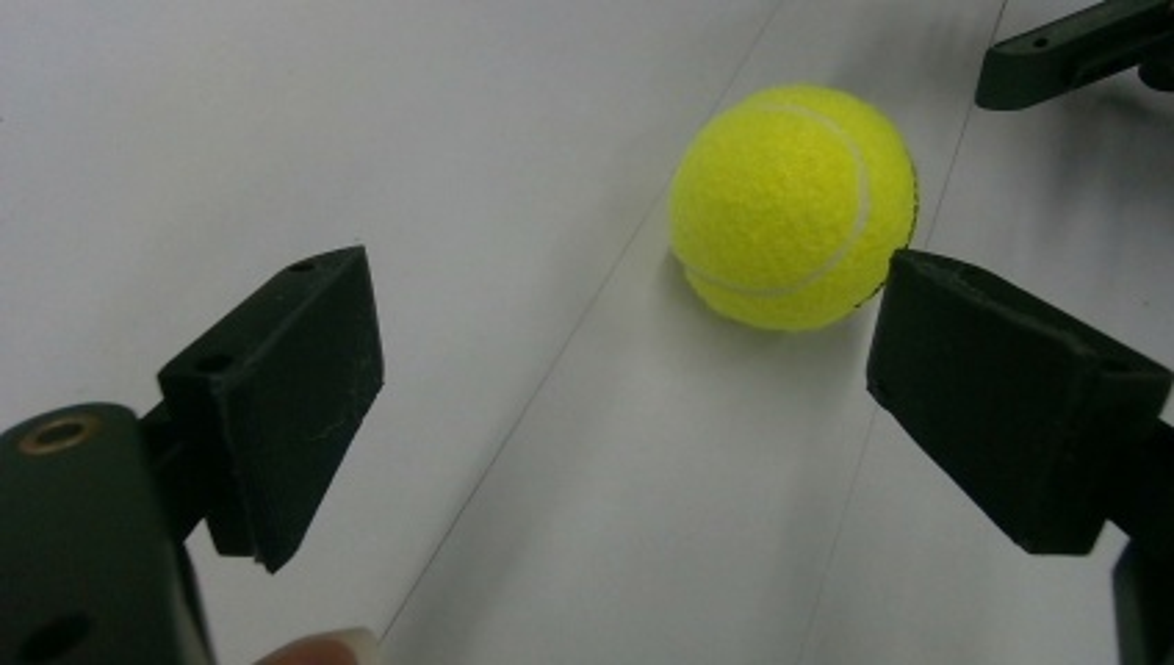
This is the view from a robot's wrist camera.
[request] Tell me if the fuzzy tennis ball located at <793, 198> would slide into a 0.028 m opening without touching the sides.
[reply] Nope
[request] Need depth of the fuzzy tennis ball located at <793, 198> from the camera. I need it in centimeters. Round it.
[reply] 14 cm
